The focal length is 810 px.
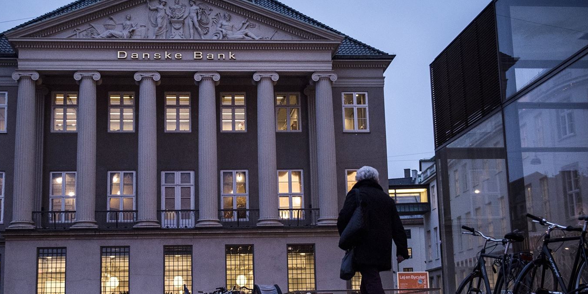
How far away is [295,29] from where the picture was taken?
43012mm

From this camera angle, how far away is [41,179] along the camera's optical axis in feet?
136

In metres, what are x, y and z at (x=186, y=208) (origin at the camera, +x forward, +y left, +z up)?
(42.36, 5.68, -3.25)

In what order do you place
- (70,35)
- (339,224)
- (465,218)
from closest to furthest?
(339,224) < (465,218) < (70,35)

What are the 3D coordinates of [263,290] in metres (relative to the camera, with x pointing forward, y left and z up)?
(25.86, 0.99, -4.57)

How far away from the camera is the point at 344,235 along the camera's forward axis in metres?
9.47

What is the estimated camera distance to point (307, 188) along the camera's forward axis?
143 feet

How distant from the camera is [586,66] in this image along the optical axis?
41.5ft

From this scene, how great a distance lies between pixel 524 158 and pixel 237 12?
29.8 meters

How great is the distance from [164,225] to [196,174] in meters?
3.23

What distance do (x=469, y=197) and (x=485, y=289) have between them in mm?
5750

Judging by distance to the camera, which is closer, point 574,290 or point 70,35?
point 574,290

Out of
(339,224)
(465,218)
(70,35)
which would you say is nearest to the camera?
(339,224)

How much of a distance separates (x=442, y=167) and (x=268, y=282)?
848 inches

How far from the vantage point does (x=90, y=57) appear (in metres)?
41.2

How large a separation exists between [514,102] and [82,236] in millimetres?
28409

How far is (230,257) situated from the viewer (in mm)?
40392

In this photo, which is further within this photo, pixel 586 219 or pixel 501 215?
pixel 501 215

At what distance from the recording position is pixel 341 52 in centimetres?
4565

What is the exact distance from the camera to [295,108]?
44995mm

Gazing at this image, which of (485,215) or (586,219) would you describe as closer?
(586,219)

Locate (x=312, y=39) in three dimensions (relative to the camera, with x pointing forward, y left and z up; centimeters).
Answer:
(4291, -97, 567)

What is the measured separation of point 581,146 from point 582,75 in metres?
1.14
